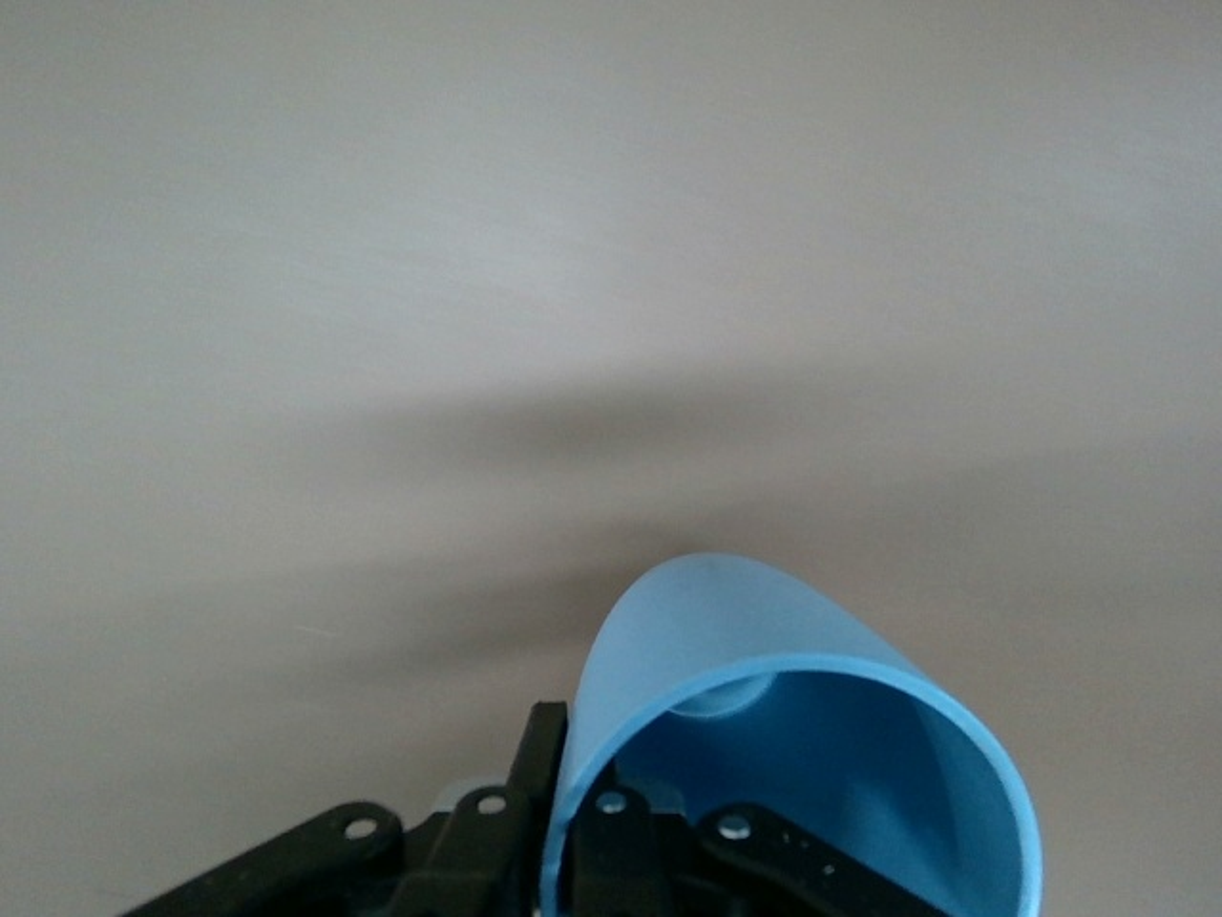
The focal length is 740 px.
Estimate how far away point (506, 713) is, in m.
0.31
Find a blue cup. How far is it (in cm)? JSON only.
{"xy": [697, 730], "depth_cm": 23.0}
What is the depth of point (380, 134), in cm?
26.2
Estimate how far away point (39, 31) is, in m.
0.25
